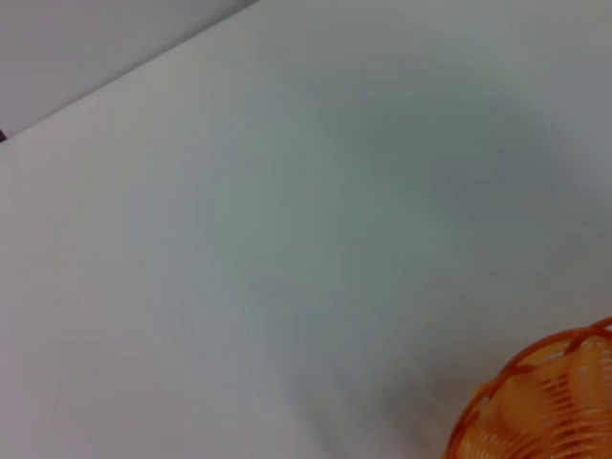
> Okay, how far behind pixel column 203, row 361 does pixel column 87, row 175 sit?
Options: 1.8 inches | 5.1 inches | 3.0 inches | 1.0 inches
1.8 inches
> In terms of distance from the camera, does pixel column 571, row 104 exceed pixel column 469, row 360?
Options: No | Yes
Yes
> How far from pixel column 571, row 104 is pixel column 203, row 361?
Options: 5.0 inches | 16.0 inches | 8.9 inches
8.9 inches
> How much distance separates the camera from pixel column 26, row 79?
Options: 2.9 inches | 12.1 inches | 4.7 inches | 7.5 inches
12.1 inches
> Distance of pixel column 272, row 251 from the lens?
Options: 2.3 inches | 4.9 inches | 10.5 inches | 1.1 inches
10.5 inches
